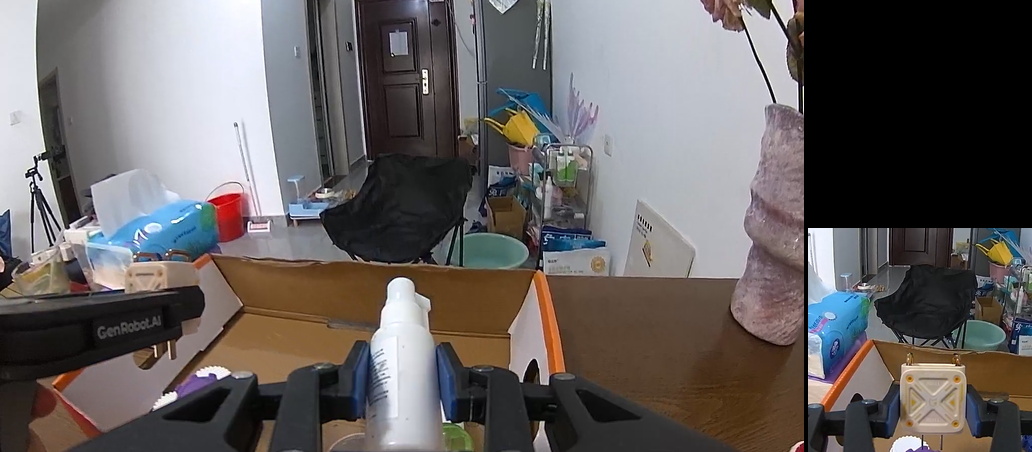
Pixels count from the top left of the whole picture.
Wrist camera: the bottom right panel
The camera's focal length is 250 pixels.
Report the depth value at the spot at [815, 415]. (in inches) 3.4
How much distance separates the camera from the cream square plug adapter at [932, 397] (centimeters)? 12.5
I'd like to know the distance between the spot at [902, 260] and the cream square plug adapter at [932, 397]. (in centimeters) 464.3
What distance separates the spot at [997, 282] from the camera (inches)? 95.3
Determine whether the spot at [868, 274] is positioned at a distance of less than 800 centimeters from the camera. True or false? True
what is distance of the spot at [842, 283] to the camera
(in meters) 2.689
